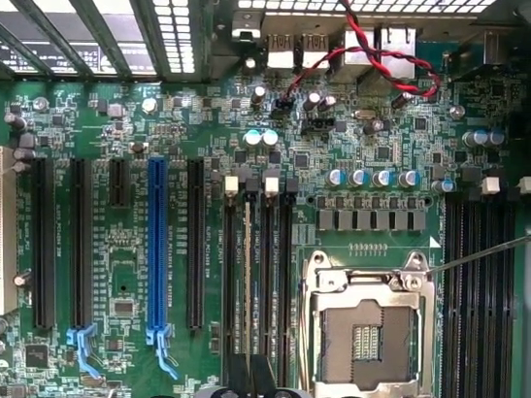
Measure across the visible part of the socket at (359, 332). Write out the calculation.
Physical size: about 7.4 cm
Opposite edges: (306, 331), (434, 334)
Size in pixels = sqrt((434 - 306)^2 + (334 - 331)^2) = 128 px
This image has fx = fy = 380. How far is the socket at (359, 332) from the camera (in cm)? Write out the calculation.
Depth = focal length * physical size / size in pixels = 380 * 7.4 / 128 = 22.0 cm
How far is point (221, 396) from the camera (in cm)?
10.8
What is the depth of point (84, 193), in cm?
20.3
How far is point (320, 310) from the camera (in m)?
0.209
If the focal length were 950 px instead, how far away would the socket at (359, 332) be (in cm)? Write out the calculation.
Depth = focal length * physical size / size in pixels = 950 * 7.4 / 128 = 54.9 cm
